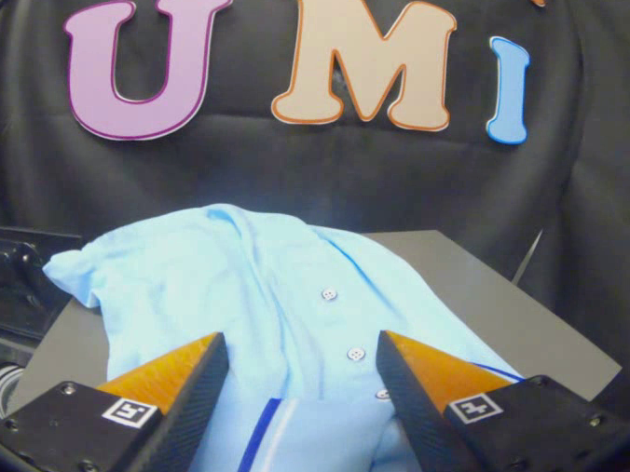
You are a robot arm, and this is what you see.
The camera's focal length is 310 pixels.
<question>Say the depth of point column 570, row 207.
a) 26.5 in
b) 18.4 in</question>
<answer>a</answer>
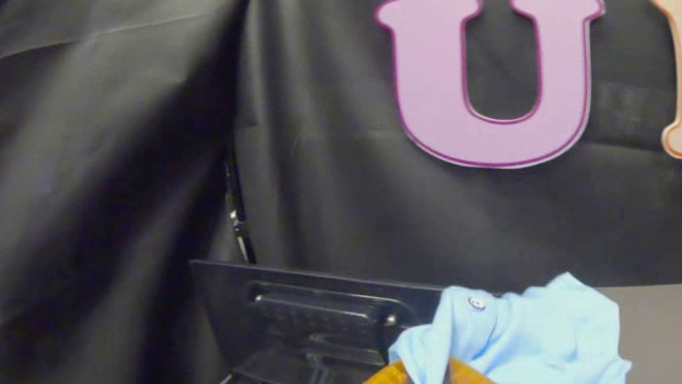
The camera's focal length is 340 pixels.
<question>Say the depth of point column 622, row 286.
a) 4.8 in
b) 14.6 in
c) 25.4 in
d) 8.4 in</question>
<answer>b</answer>
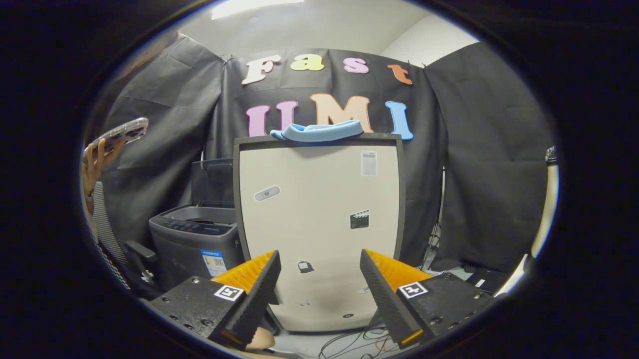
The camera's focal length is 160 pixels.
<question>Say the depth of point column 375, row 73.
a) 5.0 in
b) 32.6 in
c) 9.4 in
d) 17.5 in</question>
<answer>b</answer>
